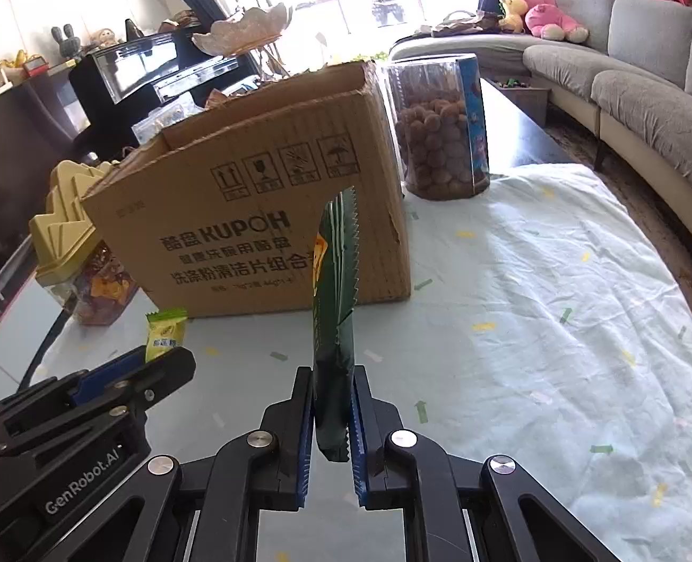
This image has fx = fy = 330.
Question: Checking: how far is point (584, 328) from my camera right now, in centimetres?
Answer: 17.7 centimetres, roughly.

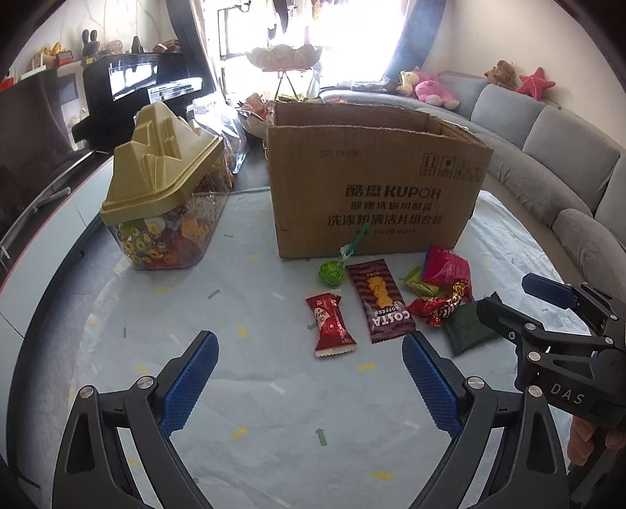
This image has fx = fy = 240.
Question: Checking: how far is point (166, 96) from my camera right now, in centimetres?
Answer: 114.6 centimetres, roughly.

